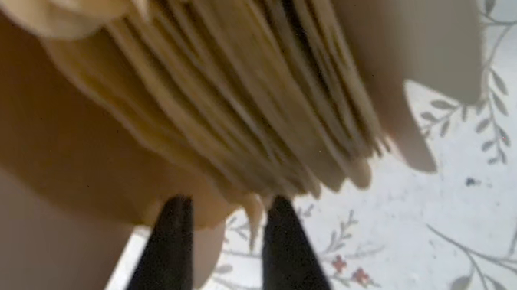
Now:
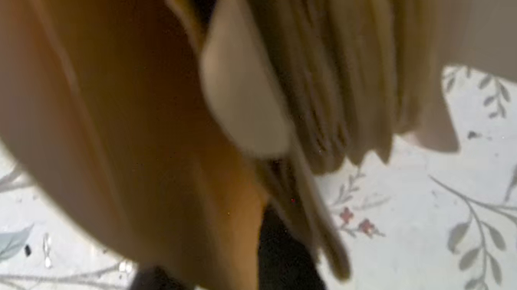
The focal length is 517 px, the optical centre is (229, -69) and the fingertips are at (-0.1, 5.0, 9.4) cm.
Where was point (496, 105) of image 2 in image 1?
[496, 150]
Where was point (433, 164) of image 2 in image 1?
[429, 212]
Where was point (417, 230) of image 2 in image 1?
[415, 282]
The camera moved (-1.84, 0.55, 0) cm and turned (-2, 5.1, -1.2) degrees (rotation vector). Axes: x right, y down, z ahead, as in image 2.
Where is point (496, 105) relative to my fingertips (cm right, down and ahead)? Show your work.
In image 1: (496, 150)
Lens distortion: small
With the camera's turn undone = (496, 150) rotated by (2, -5.1, 1.2) degrees = (433, 126)
Shift in x = 433 - 496 = -63 px
Pixels from centre = 433 - 229 = 204 px
Depth = (focal length * move right - pixels from centre * move ahead) / shift = (517 * (-1.84) - 204 * 0) / (-63) = (-951.28 - 0) / (-63) = -951.28 / (-63) = 15.1 cm
Right of the camera: about 7.8 cm
Down from the camera: about 4.8 cm
Offset = (right, down, depth) - fingertips = (7.8, 4.8, 15.1) - (-0.1, 5.0, 9.4) = (7.9, -0.2, 5.7) cm
Would the fingertips close on that exact spot? no
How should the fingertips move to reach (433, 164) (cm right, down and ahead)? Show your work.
In image 1: (429, 212)
Lens distortion: small
With the camera's turn undone = (429, 212) rotated by (2, -5.1, 1.2) degrees = (369, 185)
Shift in x = 369 - 433 = -64 px
Pixels from centre = 369 - 229 = 140 px
Depth = (focal length * move right - pixels from centre * move ahead) / shift = (517 * (-1.84) - 140 * 0) / (-64) = (-951.28 - 0) / (-64) = -951.28 / (-64) = 14.9 cm
Right of the camera: about 5.9 cm
Down from the camera: about 6.3 cm
Offset = (right, down, depth) - fingertips = (5.9, 6.3, 14.9) - (-0.1, 5.0, 9.4) = (6.0, 1.3, 5.5) cm
Would the fingertips close on that exact spot? no
